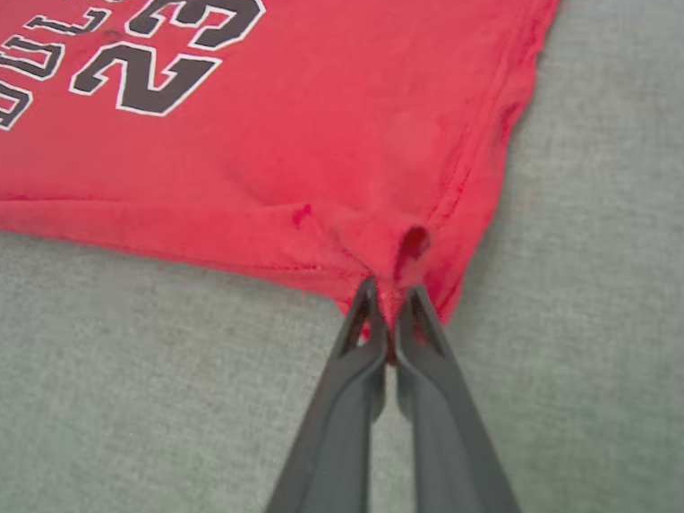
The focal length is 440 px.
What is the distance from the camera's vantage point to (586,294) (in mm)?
132

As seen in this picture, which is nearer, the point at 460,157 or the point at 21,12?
the point at 460,157

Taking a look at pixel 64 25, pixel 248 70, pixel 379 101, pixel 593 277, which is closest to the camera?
pixel 593 277

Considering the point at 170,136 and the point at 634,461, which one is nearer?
the point at 634,461

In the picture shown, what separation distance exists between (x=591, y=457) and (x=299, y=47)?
20.4 centimetres

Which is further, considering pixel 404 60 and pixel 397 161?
pixel 404 60

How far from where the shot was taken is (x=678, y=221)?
0.135m

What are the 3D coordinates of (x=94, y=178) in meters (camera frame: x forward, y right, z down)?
(0.197, -0.105, -0.033)

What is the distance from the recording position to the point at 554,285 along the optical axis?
13.5 centimetres

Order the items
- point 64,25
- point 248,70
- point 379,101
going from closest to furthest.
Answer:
1. point 379,101
2. point 248,70
3. point 64,25

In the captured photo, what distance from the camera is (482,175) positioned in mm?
151

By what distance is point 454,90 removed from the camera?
0.570 feet

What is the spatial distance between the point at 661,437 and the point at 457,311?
67mm

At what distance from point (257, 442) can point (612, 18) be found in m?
0.226

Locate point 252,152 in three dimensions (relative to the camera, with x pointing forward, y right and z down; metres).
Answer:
(0.184, -0.036, -0.042)

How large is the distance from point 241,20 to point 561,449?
0.240m

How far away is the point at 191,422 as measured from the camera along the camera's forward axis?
148mm

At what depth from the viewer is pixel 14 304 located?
187 millimetres

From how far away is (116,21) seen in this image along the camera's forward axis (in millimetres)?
259

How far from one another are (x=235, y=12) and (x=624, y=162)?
205 mm

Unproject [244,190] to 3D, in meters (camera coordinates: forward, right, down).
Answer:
(0.174, -0.037, -0.026)

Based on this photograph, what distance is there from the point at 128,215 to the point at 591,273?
16.4cm

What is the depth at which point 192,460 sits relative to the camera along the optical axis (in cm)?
14.3
